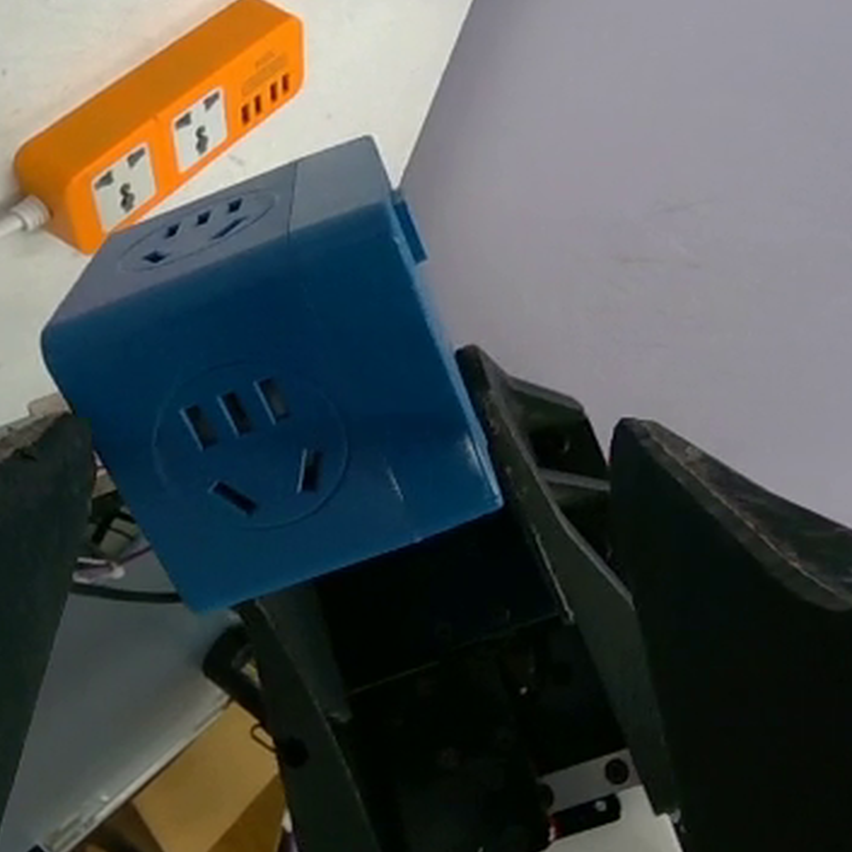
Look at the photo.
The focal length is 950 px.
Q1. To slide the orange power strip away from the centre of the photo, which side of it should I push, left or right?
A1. Right.

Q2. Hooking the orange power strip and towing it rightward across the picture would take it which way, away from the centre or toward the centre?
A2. Toward the centre.

